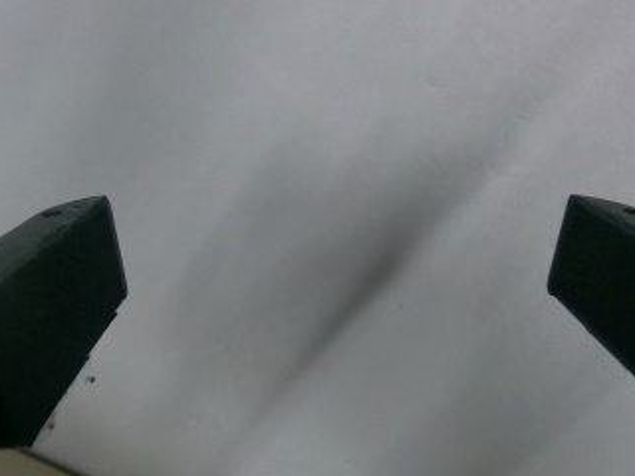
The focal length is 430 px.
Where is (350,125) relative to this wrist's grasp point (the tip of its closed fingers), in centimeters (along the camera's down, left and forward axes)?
(-2.8, -0.5, 1.8)

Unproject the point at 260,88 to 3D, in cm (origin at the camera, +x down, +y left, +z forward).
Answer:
(-4.3, 1.6, 12.3)

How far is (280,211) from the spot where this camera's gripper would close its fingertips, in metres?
0.033

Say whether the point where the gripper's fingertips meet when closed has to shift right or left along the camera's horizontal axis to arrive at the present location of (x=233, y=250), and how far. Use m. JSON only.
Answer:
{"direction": "left", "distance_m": 0.032}

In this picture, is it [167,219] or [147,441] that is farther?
[147,441]

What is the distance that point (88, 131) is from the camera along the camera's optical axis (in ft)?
0.420

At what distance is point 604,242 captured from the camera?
0.075m

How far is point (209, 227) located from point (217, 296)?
25 mm

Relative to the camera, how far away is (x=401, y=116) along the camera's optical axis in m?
0.125

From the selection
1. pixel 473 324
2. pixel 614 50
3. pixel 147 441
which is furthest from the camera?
pixel 147 441

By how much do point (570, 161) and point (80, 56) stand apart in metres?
0.146

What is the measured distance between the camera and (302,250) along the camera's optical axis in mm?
141

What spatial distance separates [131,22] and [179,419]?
139mm

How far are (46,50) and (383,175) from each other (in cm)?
10.3

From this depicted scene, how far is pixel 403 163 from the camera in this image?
130mm

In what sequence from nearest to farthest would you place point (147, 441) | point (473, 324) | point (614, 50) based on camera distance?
point (614, 50) → point (473, 324) → point (147, 441)

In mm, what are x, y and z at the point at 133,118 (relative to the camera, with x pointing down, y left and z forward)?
(-35, 54, 126)

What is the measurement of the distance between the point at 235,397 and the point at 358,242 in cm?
7.7

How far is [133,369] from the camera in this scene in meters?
0.158

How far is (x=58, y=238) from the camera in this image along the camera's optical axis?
0.216 ft

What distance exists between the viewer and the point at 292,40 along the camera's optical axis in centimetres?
11.8

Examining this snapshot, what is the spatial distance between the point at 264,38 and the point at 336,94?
0.025m

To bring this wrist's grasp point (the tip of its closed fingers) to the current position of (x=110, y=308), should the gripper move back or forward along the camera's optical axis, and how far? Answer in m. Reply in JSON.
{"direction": "back", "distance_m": 0.029}

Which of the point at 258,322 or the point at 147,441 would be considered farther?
the point at 147,441

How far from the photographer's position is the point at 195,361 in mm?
157

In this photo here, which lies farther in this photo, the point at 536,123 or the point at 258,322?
the point at 258,322

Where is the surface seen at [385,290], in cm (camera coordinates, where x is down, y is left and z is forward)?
(1.8, -2.3, 14.5)
